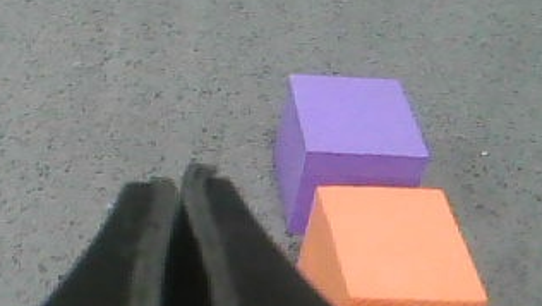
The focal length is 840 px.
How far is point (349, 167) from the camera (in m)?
0.413
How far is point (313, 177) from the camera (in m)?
0.418
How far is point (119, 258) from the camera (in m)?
0.091
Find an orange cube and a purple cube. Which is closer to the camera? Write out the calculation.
Orange cube: pixel (386, 257), depth: about 35.6 cm
Purple cube: pixel (349, 129), depth: about 42.1 cm
Depths: 35.6 < 42.1
Closer: orange cube
